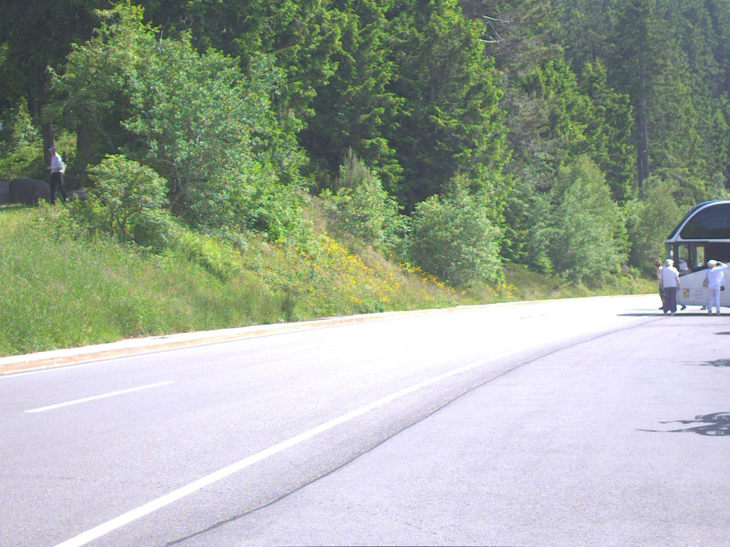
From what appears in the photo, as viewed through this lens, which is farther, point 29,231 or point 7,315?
point 29,231

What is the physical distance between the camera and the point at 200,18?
5462 cm

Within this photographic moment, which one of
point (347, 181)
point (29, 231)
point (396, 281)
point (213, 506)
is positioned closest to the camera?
point (213, 506)

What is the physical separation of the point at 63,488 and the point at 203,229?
34621 millimetres

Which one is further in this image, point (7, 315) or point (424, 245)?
point (424, 245)

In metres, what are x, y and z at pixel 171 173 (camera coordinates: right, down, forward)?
(-5.05, -2.60, 40.87)

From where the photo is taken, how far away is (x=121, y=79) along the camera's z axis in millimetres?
44948

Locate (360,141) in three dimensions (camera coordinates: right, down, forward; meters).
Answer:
(-0.20, -6.12, 72.80)

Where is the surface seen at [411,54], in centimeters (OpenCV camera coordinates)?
(234, -1085, 7797)

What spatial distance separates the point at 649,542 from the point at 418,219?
6071cm

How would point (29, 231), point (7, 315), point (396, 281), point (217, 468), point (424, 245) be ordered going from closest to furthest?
1. point (217, 468)
2. point (7, 315)
3. point (29, 231)
4. point (396, 281)
5. point (424, 245)

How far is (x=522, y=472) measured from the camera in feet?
34.6

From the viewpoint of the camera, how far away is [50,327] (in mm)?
30441

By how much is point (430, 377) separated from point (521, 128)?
58908 millimetres

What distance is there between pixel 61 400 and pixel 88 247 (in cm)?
2095

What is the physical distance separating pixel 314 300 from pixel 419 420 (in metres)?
32.9

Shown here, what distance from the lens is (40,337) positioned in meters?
29.8

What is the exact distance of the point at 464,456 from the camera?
37.7 feet

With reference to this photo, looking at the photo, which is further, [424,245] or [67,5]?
[424,245]

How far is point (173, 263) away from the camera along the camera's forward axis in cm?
4047

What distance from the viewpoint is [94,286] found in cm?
3411

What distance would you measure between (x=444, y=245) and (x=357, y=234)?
25.2 feet

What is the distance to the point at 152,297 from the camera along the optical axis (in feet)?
117
